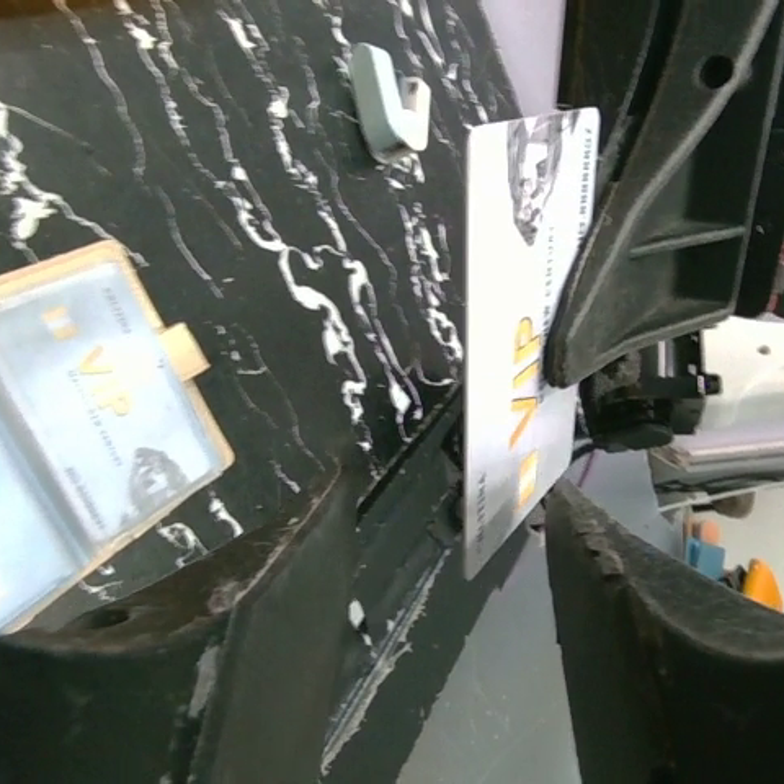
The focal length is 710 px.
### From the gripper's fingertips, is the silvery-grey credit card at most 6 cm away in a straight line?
yep

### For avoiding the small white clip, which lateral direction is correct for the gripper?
right

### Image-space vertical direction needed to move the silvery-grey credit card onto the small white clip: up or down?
up

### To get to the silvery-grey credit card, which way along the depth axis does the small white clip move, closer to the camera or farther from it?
closer

